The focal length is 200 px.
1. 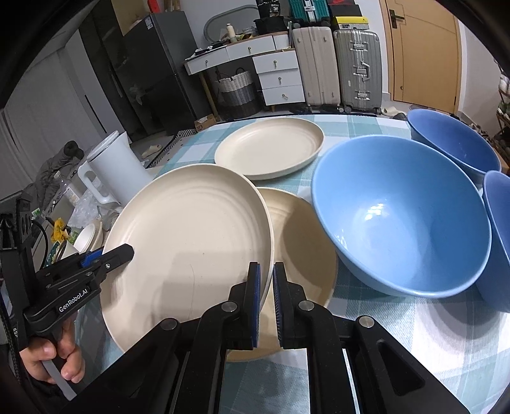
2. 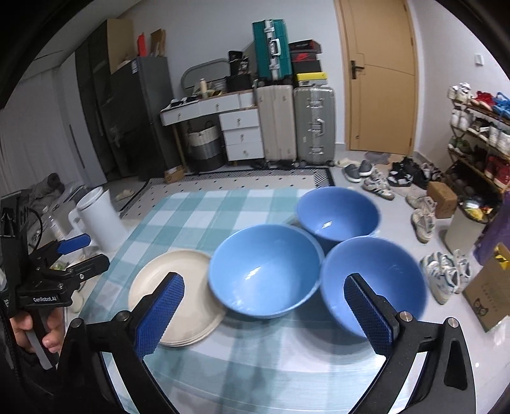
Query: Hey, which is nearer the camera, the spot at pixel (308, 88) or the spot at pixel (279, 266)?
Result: The spot at pixel (279, 266)
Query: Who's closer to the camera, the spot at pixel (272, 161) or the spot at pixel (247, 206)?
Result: The spot at pixel (247, 206)
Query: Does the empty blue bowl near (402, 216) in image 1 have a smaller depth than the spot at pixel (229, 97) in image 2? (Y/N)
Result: Y
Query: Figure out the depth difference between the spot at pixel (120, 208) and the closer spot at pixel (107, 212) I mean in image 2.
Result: 45.8 in
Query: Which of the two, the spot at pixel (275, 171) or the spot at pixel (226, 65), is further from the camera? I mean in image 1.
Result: The spot at pixel (226, 65)
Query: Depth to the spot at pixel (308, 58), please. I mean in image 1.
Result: 46.2 in
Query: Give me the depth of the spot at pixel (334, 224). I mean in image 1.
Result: 7.1 in
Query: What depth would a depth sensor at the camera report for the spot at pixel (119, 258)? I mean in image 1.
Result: 6.2 in
